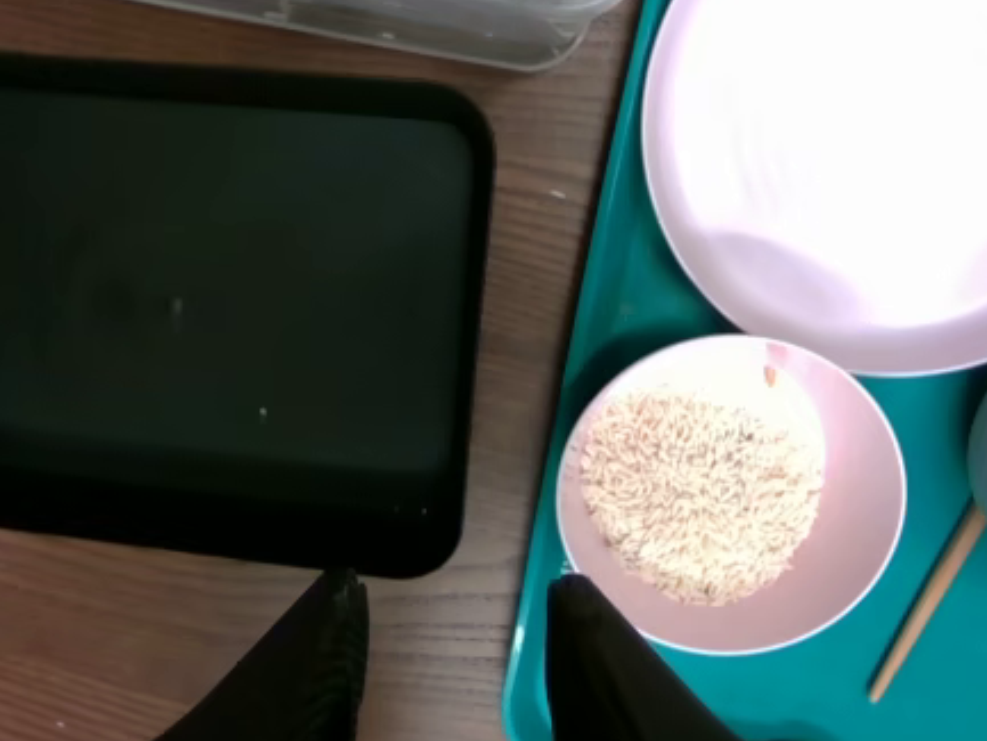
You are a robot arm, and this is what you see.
Q: Is a small cleared corner of the counter enough for the black tray at 140,258 if it's enough for the rice?
A: no
Q: Does hugging the right side of the frame give less or more clearance from the rice than hugging the left side?
A: less
Q: If you moved each item into the custom-cut foam slot meant for the other, which would drop in easily, the rice or the black tray at 140,258?
A: the rice
